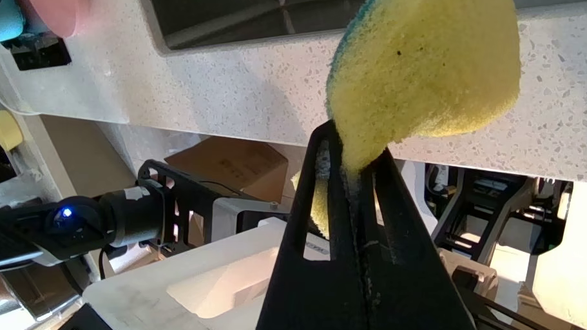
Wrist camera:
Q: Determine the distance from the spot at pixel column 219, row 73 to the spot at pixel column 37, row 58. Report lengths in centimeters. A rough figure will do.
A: about 58 centimeters
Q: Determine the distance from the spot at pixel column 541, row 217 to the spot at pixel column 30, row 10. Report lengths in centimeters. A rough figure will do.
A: about 121 centimeters
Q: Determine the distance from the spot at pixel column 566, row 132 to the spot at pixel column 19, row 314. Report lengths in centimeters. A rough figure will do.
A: about 157 centimeters
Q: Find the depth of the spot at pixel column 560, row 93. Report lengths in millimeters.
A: about 226 millimeters
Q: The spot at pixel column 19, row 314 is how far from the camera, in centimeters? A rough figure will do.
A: about 133 centimeters
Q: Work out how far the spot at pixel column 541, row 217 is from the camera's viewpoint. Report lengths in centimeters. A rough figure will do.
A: about 105 centimeters
